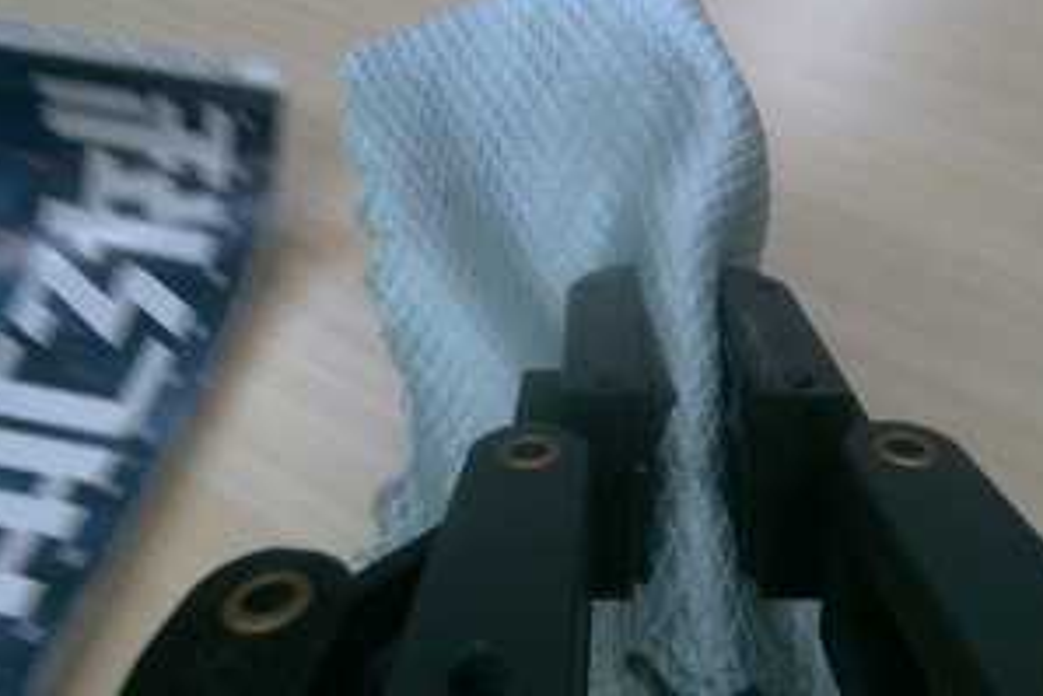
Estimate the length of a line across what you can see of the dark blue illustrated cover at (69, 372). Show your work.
Real size ≈ 12.8 cm
Endpoints: (69, 617), (70, 36)
Size in pixels = √((70 - 69)² + (617 - 36)²) = 581 px
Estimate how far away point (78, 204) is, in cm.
20.2
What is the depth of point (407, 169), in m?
0.10
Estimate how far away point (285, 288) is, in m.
0.20
